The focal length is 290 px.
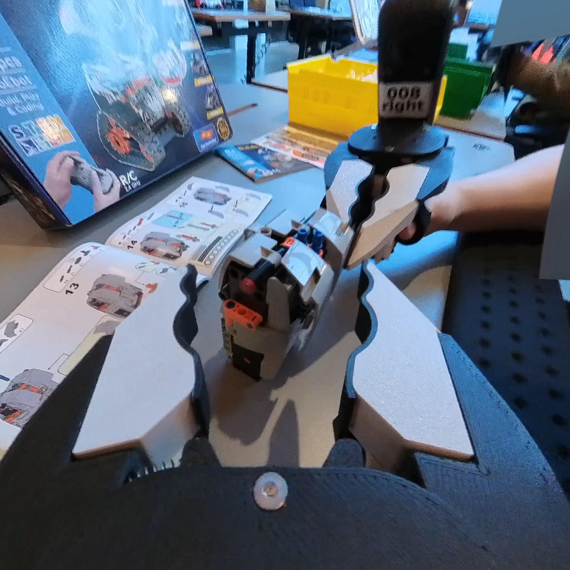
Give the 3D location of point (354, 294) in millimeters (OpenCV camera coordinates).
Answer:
(69, 10, 291)

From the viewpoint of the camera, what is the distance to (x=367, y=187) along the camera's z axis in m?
0.22

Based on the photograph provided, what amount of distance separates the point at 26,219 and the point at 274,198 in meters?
0.29

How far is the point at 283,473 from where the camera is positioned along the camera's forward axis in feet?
0.17

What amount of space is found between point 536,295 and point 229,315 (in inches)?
11.79

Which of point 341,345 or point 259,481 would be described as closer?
point 259,481

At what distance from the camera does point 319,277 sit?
0.460ft

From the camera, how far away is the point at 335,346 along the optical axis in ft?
0.81

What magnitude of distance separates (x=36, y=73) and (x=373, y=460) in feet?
1.27

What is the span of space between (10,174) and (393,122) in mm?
347

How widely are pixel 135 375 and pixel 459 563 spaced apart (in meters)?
0.07

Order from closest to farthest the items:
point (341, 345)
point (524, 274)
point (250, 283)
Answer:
point (250, 283)
point (341, 345)
point (524, 274)

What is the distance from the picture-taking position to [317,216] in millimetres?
164

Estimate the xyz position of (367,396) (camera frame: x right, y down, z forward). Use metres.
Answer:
(0.020, 0.027, 0.070)

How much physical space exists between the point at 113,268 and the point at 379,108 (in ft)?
0.89

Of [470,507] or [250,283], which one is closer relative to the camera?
[470,507]

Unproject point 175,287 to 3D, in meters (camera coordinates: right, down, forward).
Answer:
(-0.042, 0.001, 0.111)

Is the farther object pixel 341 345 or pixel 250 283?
pixel 341 345

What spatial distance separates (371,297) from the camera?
0.346 feet

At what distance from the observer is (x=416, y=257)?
0.34m

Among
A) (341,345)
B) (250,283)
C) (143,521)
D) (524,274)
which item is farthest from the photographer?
(524,274)

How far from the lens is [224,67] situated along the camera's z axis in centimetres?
435.1

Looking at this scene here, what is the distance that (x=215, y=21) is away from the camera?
2.11 metres
